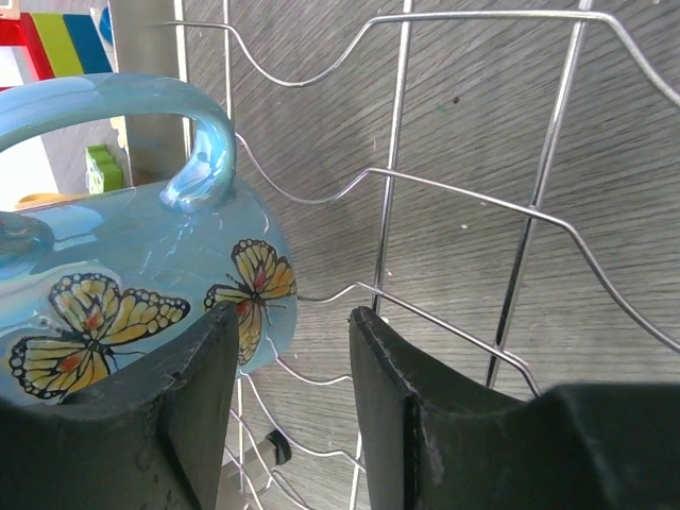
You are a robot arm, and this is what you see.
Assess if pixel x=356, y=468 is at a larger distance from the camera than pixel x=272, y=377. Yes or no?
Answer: no
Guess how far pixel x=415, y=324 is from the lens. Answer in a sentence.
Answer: From where the picture was taken, pixel x=415, y=324 is about 20.2 centimetres away.
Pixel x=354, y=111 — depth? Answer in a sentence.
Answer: From the lens, pixel x=354, y=111 is about 19.6 centimetres away.
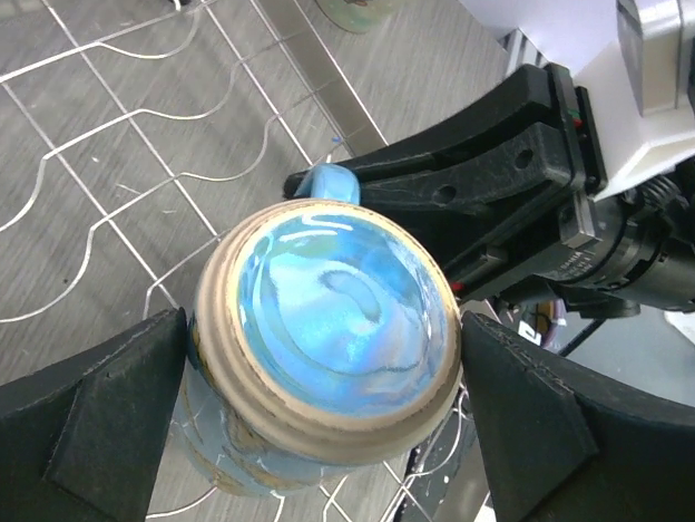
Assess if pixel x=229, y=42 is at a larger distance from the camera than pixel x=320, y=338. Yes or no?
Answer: yes
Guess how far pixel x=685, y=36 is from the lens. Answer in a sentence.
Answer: From where the picture was taken, pixel x=685, y=36 is about 13.3 centimetres away.
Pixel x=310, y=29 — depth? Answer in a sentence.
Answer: From the lens, pixel x=310, y=29 is about 29.8 centimetres away.
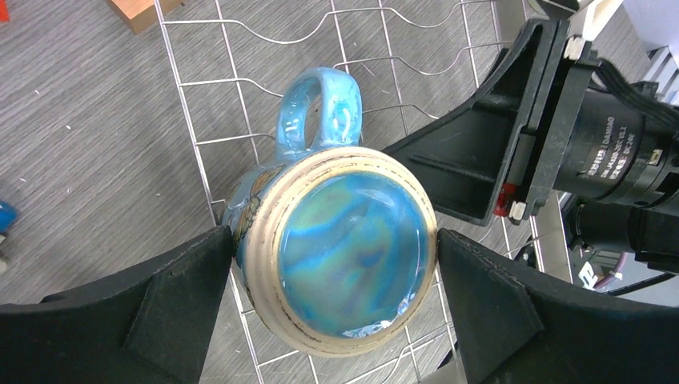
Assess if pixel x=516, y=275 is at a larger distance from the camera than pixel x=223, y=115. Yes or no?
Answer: no
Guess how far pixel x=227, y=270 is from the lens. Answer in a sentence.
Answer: From where the picture was taken, pixel x=227, y=270 is about 14.3 centimetres away.
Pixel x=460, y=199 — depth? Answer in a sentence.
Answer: From the lens, pixel x=460, y=199 is about 18.6 centimetres away.
